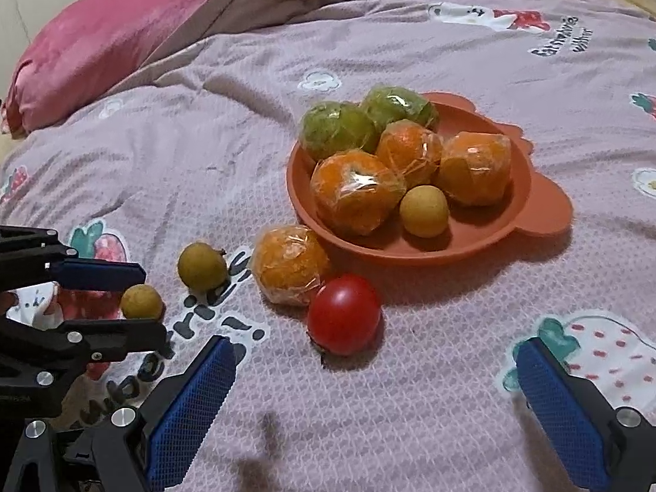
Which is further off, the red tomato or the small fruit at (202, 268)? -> The small fruit
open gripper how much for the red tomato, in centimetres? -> 2.8 cm
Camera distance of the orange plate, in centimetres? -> 15.6 cm
